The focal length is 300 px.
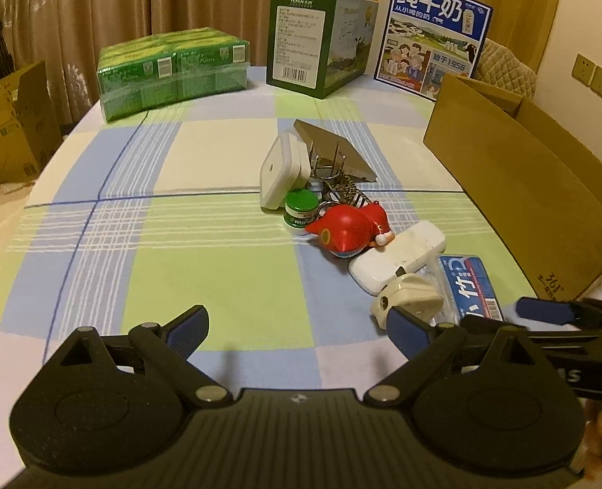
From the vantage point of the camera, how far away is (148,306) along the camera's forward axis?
0.685 feet

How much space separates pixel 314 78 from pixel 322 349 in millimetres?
454

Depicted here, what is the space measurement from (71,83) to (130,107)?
1.288 meters

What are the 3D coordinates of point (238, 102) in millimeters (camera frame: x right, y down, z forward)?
(-105, -239, 451)

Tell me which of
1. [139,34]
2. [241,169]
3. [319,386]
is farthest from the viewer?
[139,34]

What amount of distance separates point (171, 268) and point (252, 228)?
8.4 centimetres

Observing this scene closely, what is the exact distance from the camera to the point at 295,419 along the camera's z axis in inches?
2.11

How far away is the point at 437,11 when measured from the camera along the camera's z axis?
430 mm

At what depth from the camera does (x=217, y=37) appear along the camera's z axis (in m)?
0.443

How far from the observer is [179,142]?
359 mm

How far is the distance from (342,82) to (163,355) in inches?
23.71

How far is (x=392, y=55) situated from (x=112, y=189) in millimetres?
630

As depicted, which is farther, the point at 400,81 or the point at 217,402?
the point at 400,81

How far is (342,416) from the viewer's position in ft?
0.177

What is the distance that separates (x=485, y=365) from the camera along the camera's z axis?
0.064 m

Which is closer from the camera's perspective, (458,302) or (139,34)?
(458,302)

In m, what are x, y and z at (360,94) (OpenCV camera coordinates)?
(0.121, -0.301, 0.535)

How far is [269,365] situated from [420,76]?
66.5 cm

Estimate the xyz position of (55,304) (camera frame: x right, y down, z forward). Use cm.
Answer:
(-21.5, 5.4, 18.9)

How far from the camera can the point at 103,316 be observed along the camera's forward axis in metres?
0.194

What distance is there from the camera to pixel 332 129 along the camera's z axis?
0.419 m

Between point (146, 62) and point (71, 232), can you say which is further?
point (146, 62)

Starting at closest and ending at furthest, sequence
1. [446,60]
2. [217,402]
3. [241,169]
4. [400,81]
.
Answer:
[217,402]
[241,169]
[446,60]
[400,81]
